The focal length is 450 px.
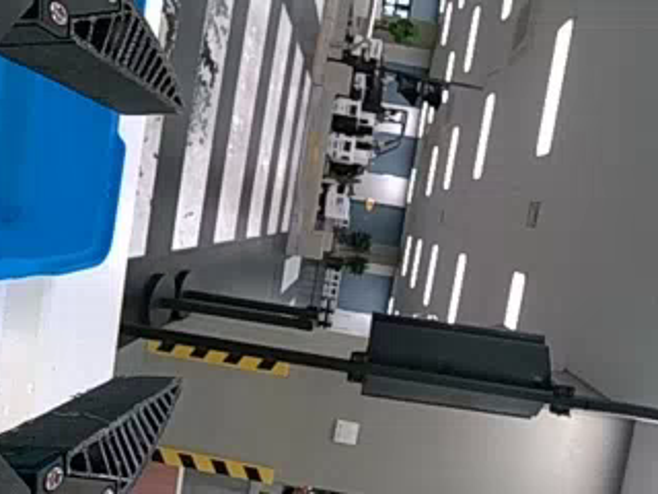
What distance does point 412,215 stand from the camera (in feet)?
35.51

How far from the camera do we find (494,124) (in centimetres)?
573.4

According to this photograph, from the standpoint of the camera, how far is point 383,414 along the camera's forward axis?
91.61 inches

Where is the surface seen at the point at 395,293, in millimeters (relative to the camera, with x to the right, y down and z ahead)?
(1680, 1154, 11076)

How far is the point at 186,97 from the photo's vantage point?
236.7 cm

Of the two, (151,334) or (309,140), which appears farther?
(309,140)

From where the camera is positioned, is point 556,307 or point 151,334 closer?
point 151,334

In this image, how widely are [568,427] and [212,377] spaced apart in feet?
6.17

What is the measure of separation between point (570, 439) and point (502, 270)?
8.378 feet

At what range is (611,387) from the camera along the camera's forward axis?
2.50 m

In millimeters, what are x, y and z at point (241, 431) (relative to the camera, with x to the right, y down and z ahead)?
(-462, 981, 2390)

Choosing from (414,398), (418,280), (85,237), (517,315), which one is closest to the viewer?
(85,237)

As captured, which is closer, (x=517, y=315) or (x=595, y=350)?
(x=595, y=350)

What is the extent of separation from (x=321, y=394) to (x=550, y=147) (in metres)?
3.05

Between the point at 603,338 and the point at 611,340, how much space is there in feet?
0.27

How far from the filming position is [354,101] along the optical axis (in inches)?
318.86

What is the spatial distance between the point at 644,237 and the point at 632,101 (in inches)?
36.95

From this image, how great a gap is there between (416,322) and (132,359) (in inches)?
56.57

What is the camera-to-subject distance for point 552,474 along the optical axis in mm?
2267

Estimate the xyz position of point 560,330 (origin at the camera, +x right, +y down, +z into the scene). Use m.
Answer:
(1.719, 0.619, 3.222)

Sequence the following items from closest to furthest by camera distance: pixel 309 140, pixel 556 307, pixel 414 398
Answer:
pixel 414 398
pixel 556 307
pixel 309 140

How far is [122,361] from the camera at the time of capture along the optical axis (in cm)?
213.7

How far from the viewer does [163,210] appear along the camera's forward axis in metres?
2.36
